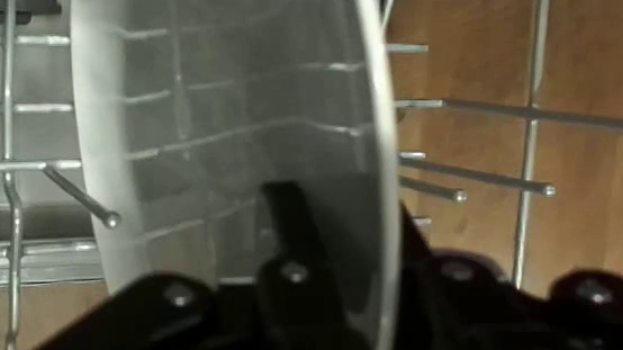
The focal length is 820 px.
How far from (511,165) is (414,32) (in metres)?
0.25

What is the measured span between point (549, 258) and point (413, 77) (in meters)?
0.35

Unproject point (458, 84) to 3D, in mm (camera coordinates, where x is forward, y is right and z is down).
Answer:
(1128, 189, -119)

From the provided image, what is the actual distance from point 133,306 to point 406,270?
49 millimetres

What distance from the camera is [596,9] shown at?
47.32 inches

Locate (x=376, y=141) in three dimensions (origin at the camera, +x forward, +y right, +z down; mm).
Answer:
(145, 11, -6)

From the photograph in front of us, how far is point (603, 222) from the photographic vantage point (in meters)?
1.27

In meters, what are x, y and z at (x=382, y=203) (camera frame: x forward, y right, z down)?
(0.144, 0.012, 0.005)

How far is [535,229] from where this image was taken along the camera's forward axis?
48.21 inches

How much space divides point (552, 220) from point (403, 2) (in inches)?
15.55

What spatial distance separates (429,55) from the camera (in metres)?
1.10

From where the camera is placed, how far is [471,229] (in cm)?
118.1

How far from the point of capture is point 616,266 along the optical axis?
1299mm

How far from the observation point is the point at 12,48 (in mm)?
281

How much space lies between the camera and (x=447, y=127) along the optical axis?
1.13 metres

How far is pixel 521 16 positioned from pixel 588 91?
15.8 centimetres

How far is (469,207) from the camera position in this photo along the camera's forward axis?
46.20 inches
